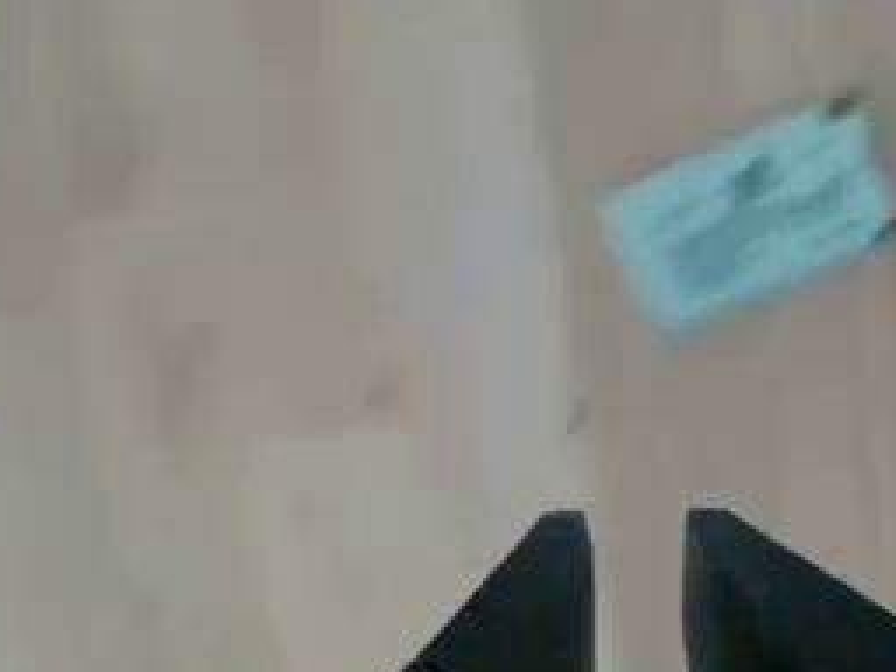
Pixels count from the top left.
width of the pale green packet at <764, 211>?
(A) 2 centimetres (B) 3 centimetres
B

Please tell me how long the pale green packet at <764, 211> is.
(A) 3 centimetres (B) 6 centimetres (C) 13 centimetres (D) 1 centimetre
B

